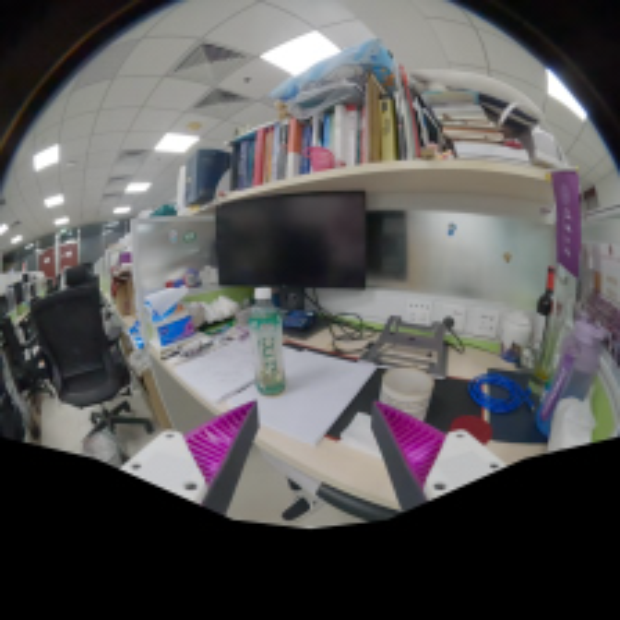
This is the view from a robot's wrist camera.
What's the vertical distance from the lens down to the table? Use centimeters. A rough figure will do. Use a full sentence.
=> The lens's height over the table is 29 cm.
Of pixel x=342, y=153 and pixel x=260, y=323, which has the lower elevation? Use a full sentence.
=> Of pixel x=342, y=153 and pixel x=260, y=323, pixel x=260, y=323 is lower.
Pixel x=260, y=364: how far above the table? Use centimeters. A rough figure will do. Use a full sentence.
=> Relative to the table, the height of pixel x=260, y=364 is 8 cm.
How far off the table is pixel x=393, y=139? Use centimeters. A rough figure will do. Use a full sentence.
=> Relative to the table, the height of pixel x=393, y=139 is 57 cm.
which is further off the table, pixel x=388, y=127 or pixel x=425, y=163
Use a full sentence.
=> The one that's higher is pixel x=388, y=127.
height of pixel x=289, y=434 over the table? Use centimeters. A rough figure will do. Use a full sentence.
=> Relative to the table, the height of pixel x=289, y=434 is 0 cm.
